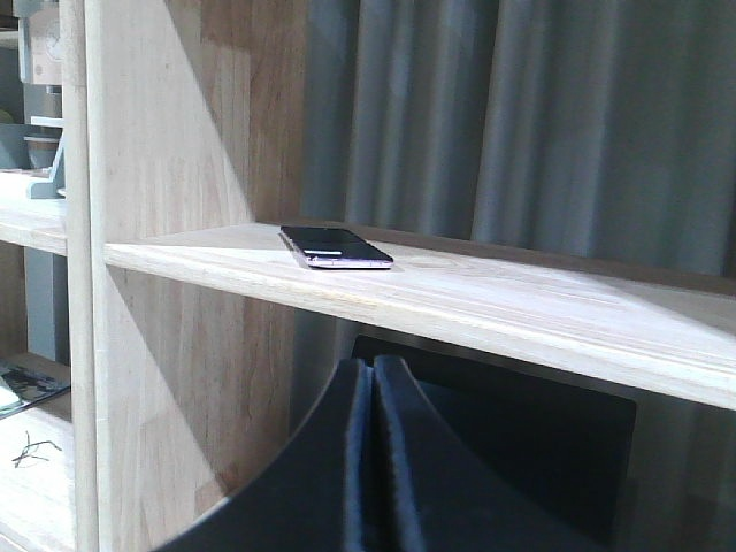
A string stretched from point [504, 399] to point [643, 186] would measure 27.8cm.
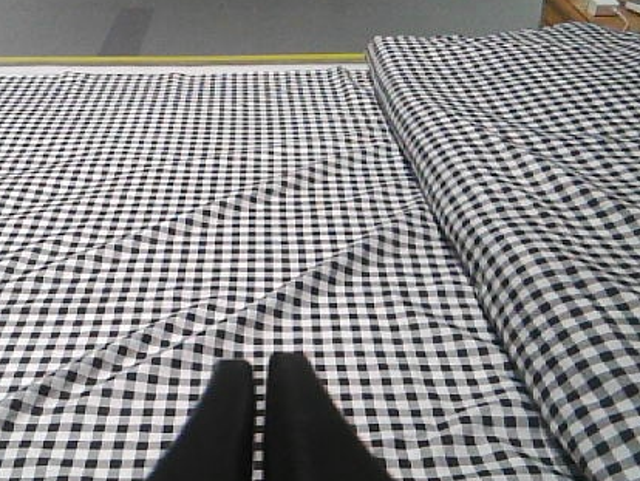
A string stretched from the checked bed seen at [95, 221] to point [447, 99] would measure 51.5cm.
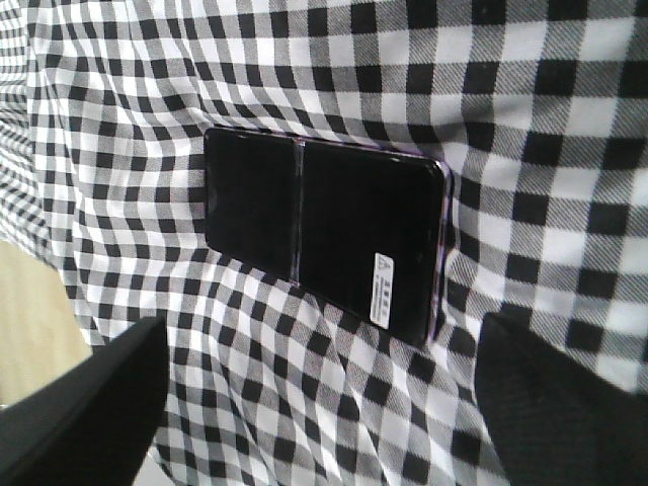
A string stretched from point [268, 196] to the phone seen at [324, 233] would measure 4.5cm.
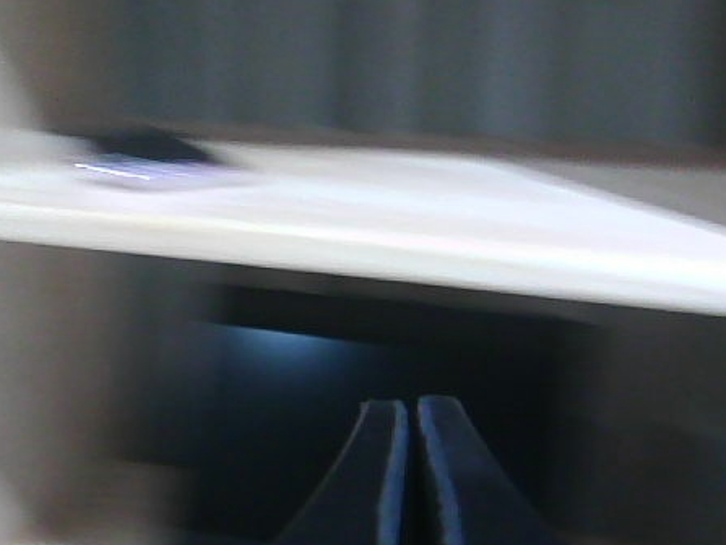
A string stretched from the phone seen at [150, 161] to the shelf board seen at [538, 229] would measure 23.3cm.
